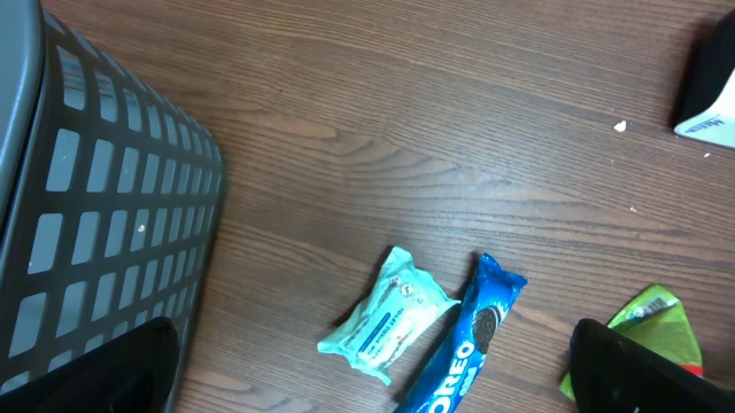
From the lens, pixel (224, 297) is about 398 mm away.
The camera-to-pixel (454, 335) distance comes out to 353 mm.
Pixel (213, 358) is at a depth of 400 mm.
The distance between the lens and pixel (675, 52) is 378 mm.
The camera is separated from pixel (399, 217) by 390 mm.
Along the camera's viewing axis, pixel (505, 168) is 385 mm out.
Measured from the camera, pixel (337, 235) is 393 mm away.
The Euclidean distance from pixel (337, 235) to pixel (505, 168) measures 189 mm.
